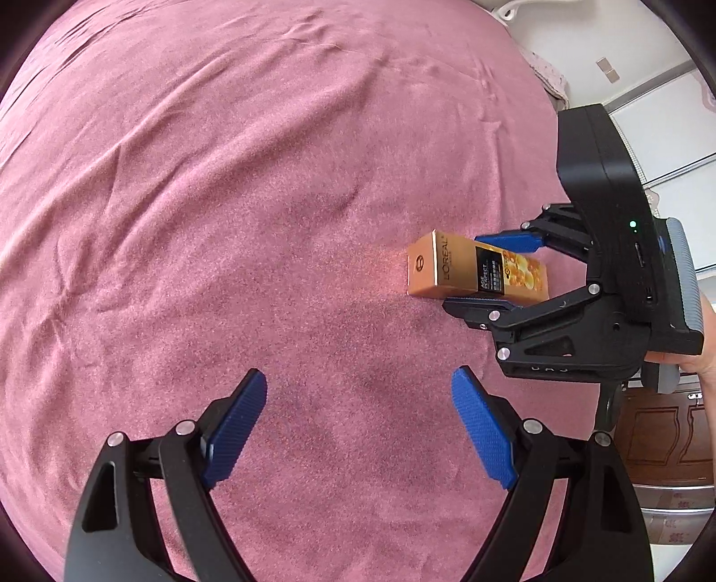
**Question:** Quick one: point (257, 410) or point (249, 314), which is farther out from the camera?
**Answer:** Point (249, 314)

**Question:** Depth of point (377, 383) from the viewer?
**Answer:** ~16.8 centimetres

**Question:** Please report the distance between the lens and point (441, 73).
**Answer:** ~27.3 centimetres

